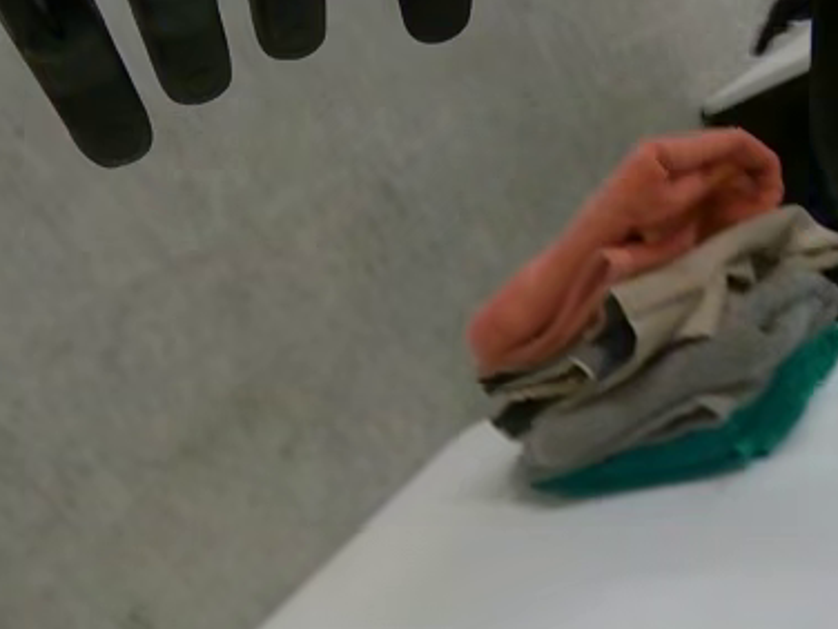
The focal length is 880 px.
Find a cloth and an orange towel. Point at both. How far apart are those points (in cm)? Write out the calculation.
Cloth: at (703, 380), depth ~ 54.6 cm
Orange towel: at (678, 190), depth ~ 54.9 cm
Offset across the image ~ 12.0 cm
Depth offset = 54.9 - 54.6 = 0.3 cm
Straight-line distance = sqrt(offset across the image**2 + depth offset**2) = sqrt(12.0**2 + 0.3**2) = 12.0 cm
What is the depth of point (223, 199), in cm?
81.8
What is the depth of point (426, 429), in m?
0.948
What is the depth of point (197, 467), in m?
0.735
